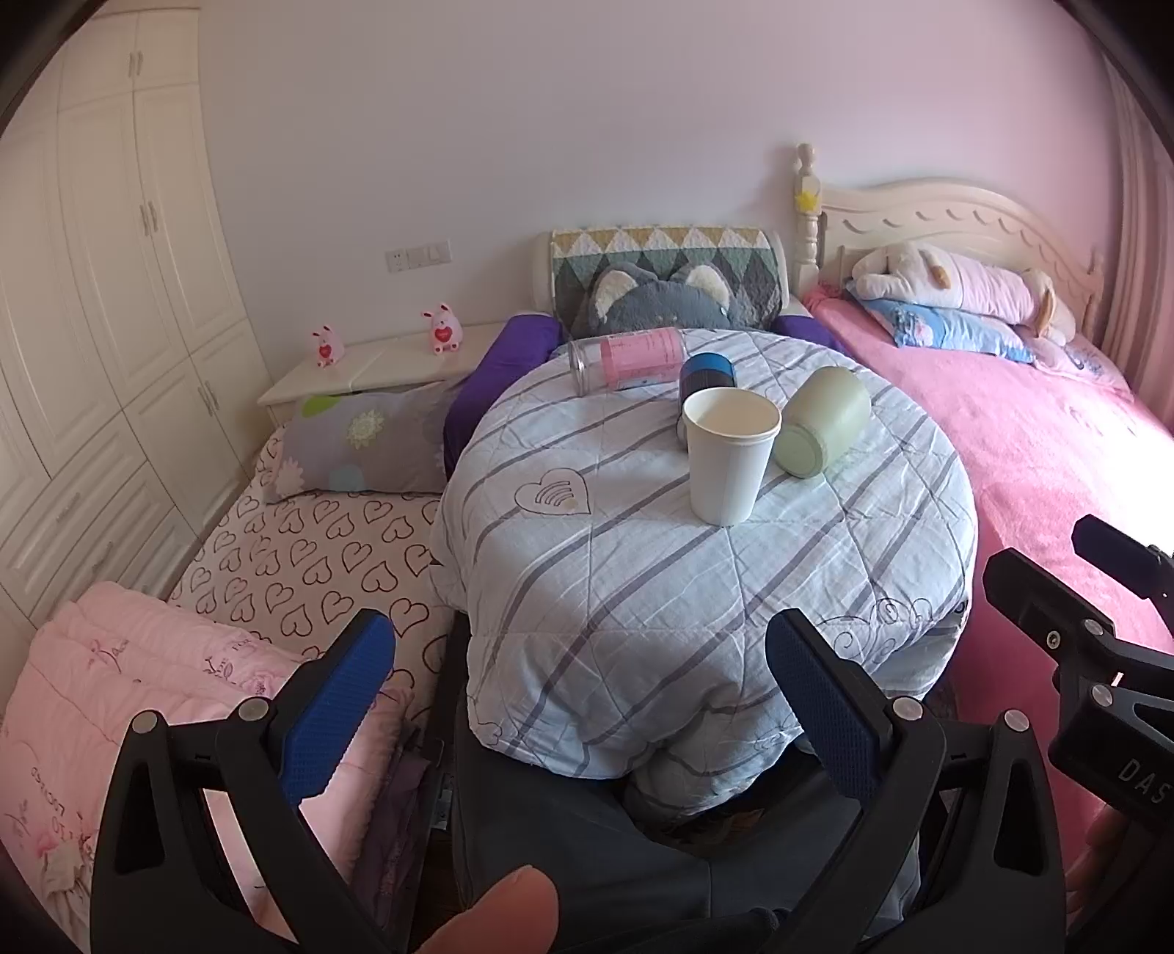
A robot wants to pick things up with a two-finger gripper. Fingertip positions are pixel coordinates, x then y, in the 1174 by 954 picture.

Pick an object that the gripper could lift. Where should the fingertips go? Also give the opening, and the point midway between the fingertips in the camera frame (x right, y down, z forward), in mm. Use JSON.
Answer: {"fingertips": [[671, 442], [786, 456]], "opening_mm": 90, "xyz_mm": [116, -26, 332]}

